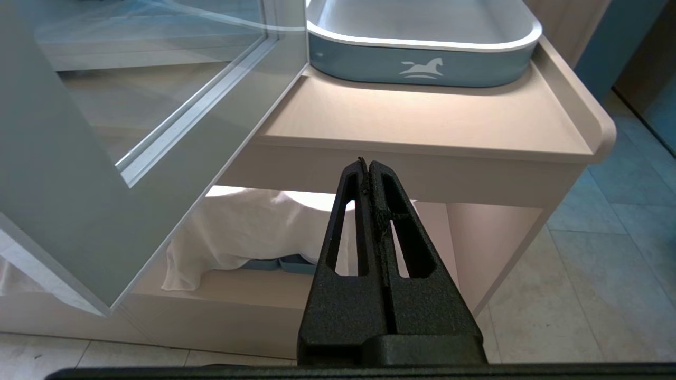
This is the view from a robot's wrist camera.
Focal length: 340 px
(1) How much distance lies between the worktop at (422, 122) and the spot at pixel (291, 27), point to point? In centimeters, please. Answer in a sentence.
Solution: As the crow flies, the worktop at (422, 122) to the spot at pixel (291, 27) is 19.3 cm.
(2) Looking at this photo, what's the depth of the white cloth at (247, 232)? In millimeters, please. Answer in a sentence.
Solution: The distance from the camera to the white cloth at (247, 232) is 724 mm.
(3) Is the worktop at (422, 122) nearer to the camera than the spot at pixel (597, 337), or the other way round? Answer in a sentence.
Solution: For the spot at pixel (597, 337) versus the worktop at (422, 122), closer to the camera is the worktop at (422, 122).
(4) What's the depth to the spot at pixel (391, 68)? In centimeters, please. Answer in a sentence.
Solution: The spot at pixel (391, 68) is at a depth of 45.4 cm.
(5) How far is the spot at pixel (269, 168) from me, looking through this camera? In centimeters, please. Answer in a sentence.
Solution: The estimated depth of the spot at pixel (269, 168) from the camera is 43.3 cm.
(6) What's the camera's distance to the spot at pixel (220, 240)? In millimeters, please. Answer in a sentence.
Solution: Seen from the camera, the spot at pixel (220, 240) lies at a depth of 739 mm.
